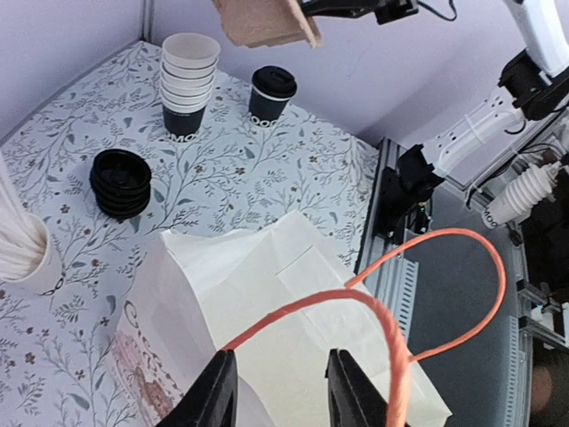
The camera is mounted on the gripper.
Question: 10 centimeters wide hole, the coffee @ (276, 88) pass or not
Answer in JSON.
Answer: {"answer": true}

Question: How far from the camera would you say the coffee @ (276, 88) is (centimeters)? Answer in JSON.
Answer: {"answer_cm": 52.5}

